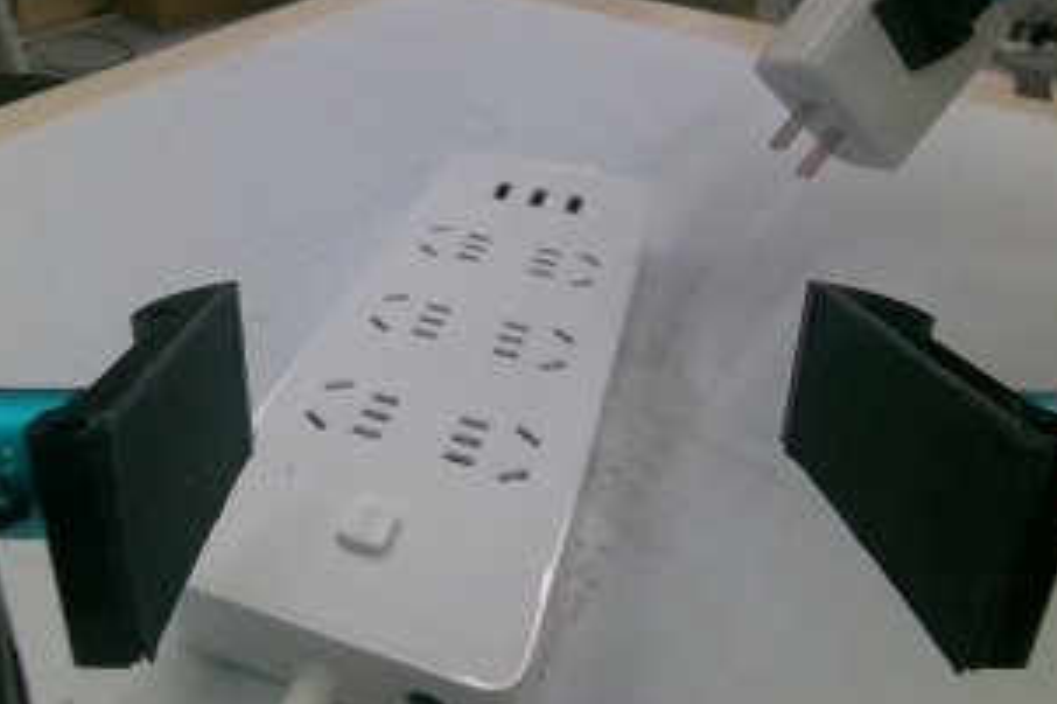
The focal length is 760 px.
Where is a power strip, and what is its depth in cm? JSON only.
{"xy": [376, 569], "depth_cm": 16.2}
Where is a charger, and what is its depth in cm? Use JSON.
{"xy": [866, 103], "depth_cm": 19.9}
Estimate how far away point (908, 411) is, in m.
0.082
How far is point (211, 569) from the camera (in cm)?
16.2
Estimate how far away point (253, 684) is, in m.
0.173
